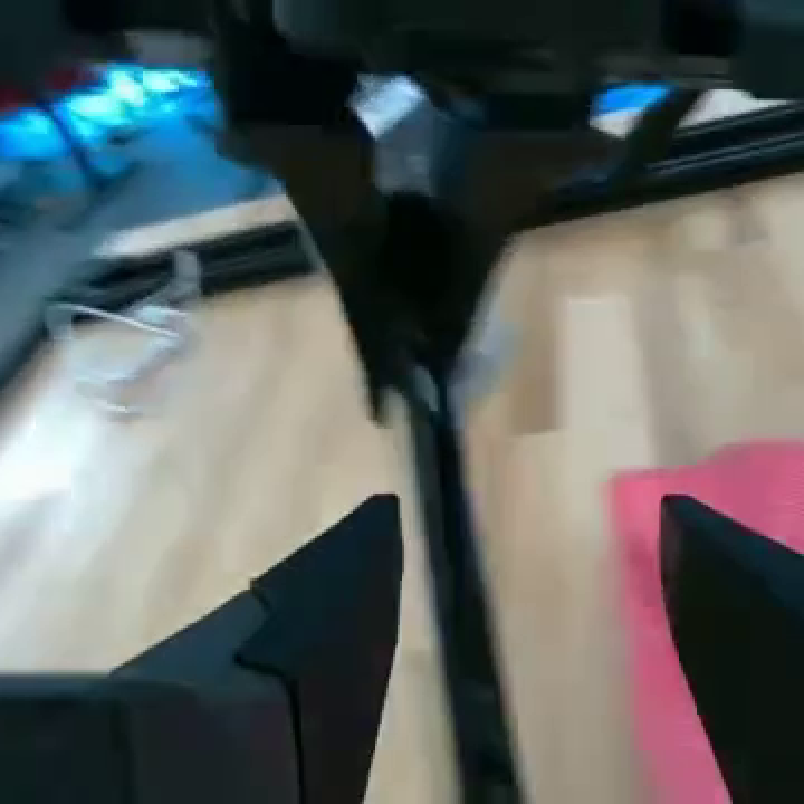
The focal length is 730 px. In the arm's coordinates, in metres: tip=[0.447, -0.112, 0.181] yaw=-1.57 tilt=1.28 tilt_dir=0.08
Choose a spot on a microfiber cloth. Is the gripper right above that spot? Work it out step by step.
Microfiber cloth: at (793, 490)
Spot straight below the gripper: below the picture
Offset right in the picture ≈ 0.076 m
Offset up in the picture ≈ 0.112 m
Picture right, in the arm's axes = (cos(yaw), sin(yaw)) = (cos(-1.57), sin(-1.57)) = (0.001, -1.000)
Picture up, in the arm's axes = (-sin(yaw), cos(yaw)) = (1.000, 0.001)
Move = offset right × picture right + offset up × picture up = 0.076 × (0.001, -1.000) + 0.112 × (1.000, 0.001) = (0.112, -0.076) m
Target = tip + move = (0.447, -0.112) + (0.112, -0.076) = (0.559, -0.188) m
Length of the move = √(0.112² + (-0.076)²) = 0.135 m
Lined up (within 0.02 m)? 0.135 ≥ 0.02, so no
